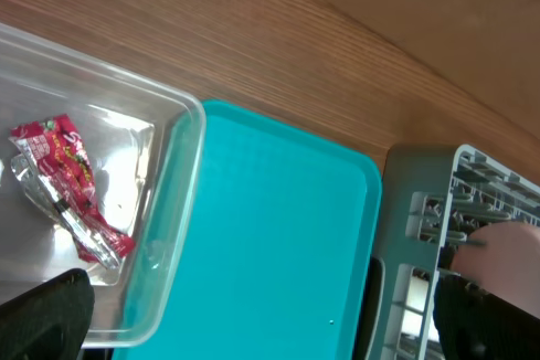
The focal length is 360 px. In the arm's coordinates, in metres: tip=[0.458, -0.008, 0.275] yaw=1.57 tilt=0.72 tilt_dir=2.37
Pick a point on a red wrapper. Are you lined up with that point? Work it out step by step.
Red wrapper: at (49, 139)
Where the gripper would land if it went straight down: (107, 205)
Gap right in the picture ~ -0.049 m
Gap up in the picture ~ 0.056 m
Picture right, in the arm's axes = (cos(yaw), sin(yaw)) = (cos(1.57), sin(1.57)) = (0.001, 1.000)
Picture up, in the arm's axes = (-sin(yaw), cos(yaw)) = (-1.000, 0.001)
Move = gap right * picture right + gap up * picture up = -0.049 * (0.001, 1.000) + 0.056 * (-1.000, 0.001) = (-0.056, -0.049) m
Target = tip + move = (0.458, -0.008) + (-0.056, -0.049) = (0.402, -0.057) m
Distance to move = sqrt((-0.056)**2 + (-0.049)**2) = 0.074 m
Lined up (within 0.02 m)? 0.074 >= 0.02, so no
